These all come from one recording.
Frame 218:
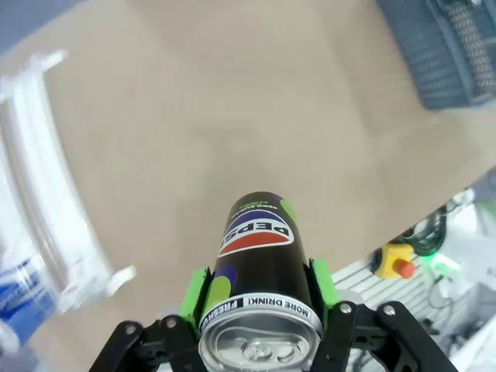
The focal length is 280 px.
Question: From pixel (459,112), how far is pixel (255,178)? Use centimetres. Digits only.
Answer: 45.6

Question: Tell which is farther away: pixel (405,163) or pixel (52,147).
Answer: pixel (405,163)

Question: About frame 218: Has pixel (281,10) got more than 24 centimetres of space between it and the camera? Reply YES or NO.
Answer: YES.

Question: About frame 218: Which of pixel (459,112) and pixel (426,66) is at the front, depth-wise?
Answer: pixel (426,66)

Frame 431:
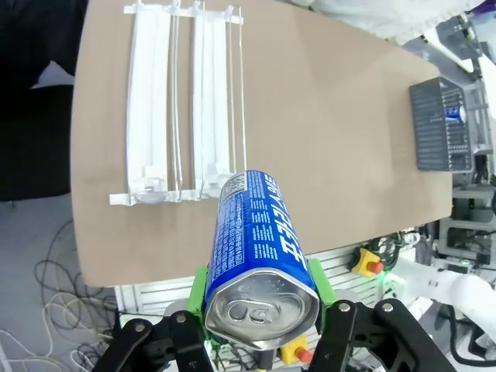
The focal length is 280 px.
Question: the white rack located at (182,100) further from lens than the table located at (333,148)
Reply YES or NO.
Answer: NO.

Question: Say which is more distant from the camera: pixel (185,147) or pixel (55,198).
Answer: pixel (55,198)

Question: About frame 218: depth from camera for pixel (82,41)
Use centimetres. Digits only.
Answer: 33.1

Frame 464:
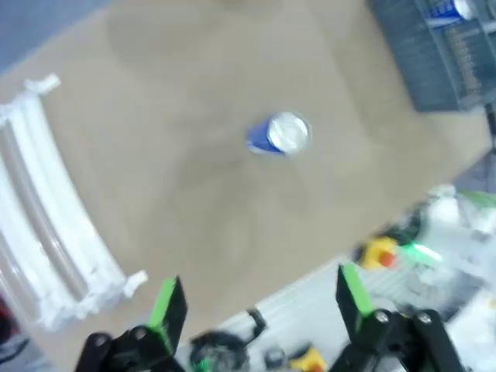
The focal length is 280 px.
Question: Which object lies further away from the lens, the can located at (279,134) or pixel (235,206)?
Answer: pixel (235,206)

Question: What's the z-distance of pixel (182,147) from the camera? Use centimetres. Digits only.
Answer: 41.8

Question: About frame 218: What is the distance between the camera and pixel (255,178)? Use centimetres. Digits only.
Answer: 40.3

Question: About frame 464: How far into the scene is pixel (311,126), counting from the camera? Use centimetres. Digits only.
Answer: 46.3

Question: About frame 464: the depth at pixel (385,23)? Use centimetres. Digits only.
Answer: 44.0

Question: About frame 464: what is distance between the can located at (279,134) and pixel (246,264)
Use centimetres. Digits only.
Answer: 25.0

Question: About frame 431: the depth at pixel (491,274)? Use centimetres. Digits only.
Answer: 195.6

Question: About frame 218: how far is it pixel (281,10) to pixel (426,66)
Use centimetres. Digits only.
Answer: 26.2

